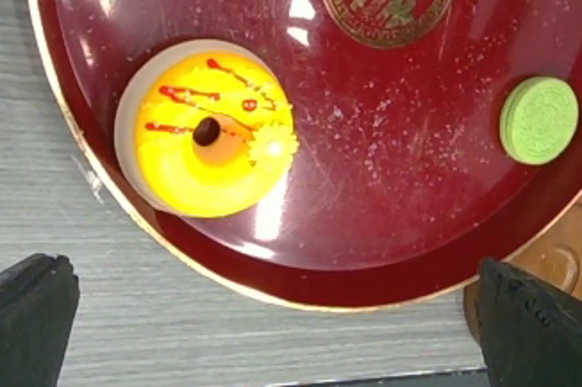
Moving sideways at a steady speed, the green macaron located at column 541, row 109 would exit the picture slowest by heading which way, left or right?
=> left
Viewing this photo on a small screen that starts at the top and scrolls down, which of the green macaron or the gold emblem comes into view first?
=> the gold emblem
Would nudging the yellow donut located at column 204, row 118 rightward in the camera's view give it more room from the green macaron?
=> no
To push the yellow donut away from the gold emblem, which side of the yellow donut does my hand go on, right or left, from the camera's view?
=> right
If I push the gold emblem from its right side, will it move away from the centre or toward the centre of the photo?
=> toward the centre
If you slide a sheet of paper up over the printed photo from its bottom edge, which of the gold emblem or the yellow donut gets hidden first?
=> the yellow donut
